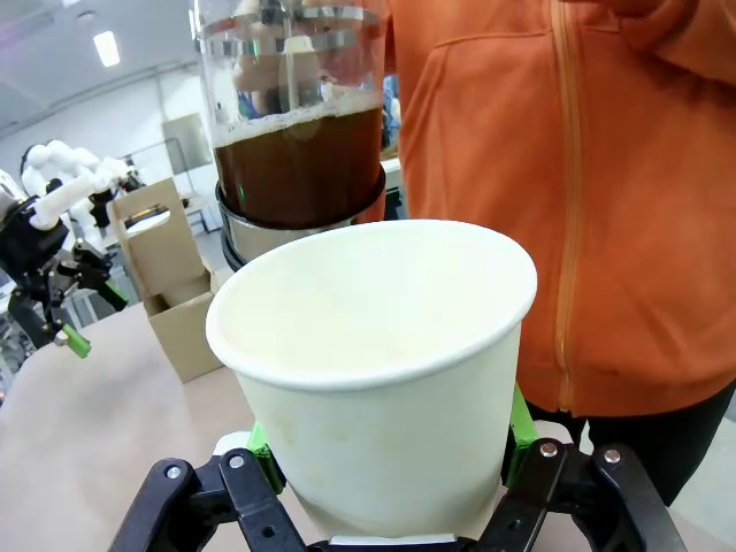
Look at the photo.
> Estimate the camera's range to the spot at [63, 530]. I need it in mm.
256 mm
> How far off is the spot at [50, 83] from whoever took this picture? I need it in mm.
3404 mm
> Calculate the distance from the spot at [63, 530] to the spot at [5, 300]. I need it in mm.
2253 mm
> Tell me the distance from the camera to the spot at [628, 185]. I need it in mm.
211 mm
